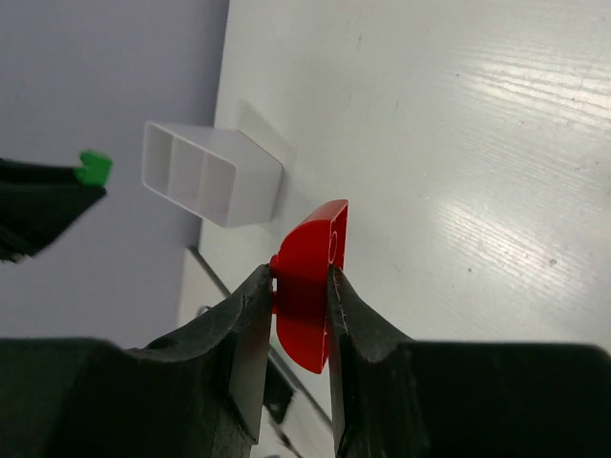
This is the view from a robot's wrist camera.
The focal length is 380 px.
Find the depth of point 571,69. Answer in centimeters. In this image, the depth of point 571,69 is roughly 24.2 cm.
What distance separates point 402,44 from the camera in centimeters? Seen from the camera, point 402,44 lies at a depth of 33.9 cm.
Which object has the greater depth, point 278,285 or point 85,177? Between point 85,177 and point 278,285, the one that lies farther from the camera is point 85,177.
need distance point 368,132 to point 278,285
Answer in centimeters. Point 368,132 and point 278,285 sit about 27.8 cm from each other.
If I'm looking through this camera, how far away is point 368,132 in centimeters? Point 368,132 lies at roughly 38.1 cm from the camera.
